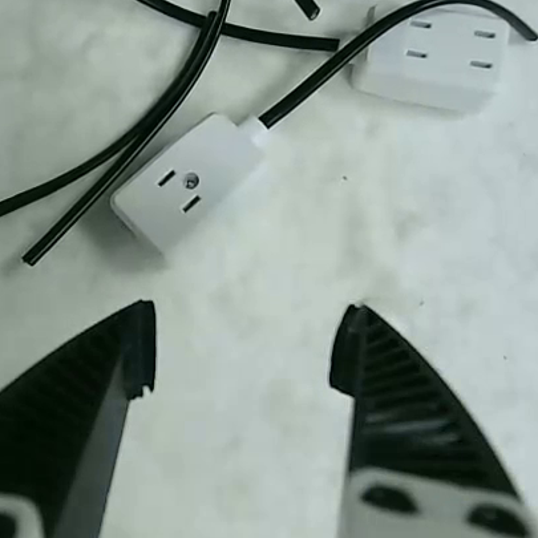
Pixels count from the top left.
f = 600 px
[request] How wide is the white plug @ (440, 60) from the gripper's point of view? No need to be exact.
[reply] I'd estimate 4 cm.
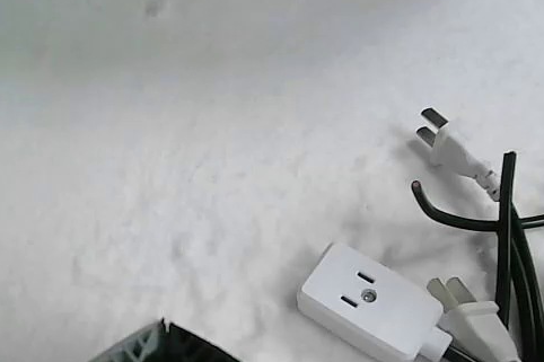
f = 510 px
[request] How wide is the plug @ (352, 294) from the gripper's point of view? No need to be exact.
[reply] I'd estimate 3 cm.
